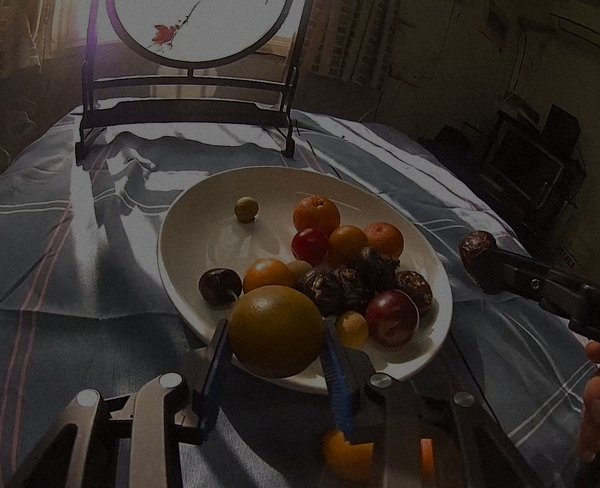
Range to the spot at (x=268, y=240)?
Roughly 0.259 m.
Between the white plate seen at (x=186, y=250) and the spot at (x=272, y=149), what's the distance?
Roughly 0.313 m.
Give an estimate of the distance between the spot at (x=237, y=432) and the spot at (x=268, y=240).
Roughly 0.169 m.
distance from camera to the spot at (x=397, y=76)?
Roughly 1.138 m.
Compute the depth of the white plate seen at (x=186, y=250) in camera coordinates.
Roughly 0.209 m.
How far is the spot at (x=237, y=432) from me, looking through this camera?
Roughly 0.132 m.
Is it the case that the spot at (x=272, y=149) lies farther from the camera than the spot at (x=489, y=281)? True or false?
True.
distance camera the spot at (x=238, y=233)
Roughly 0.254 m.
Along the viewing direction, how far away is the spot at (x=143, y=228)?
Roughly 0.233 m.
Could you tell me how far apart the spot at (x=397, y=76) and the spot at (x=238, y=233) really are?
Roughly 1.307 m.
